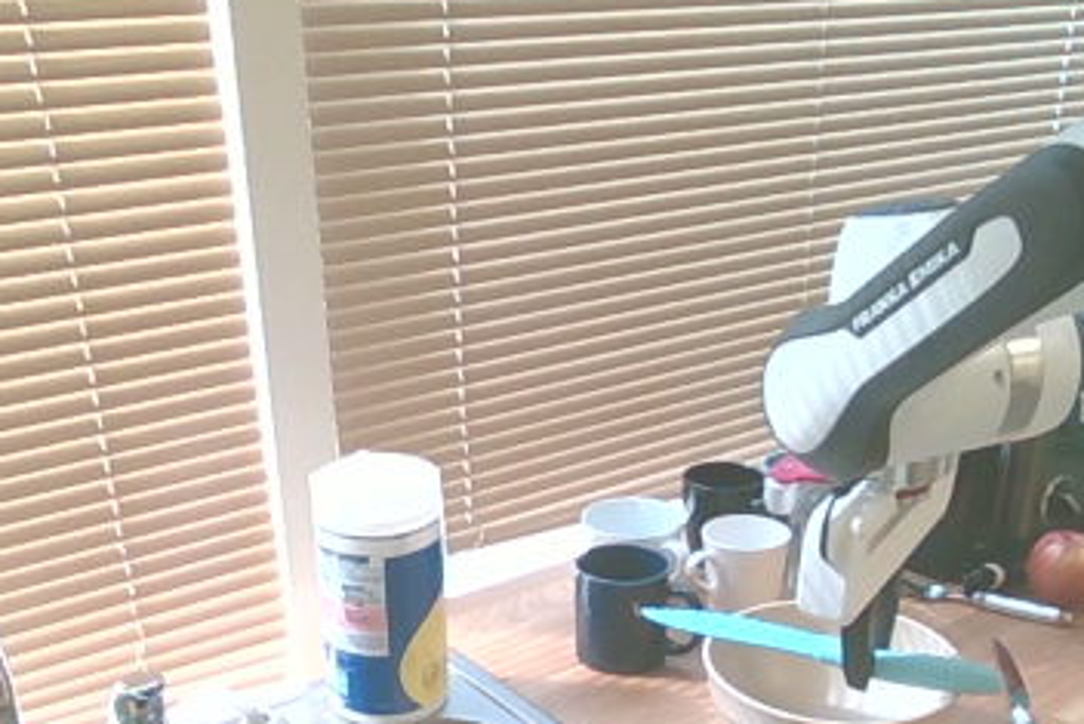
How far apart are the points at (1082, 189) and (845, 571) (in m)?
0.32
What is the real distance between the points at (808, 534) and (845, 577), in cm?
3.6
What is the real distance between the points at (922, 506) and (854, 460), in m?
0.23
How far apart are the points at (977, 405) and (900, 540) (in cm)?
19.5
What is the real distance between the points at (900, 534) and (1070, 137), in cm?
36.9
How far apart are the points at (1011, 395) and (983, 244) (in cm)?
15.3
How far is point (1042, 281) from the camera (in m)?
0.52
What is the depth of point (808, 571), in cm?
79.3
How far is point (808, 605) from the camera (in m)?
0.80
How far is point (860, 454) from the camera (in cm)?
66.4
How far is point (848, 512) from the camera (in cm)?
77.9
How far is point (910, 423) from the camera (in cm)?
65.9
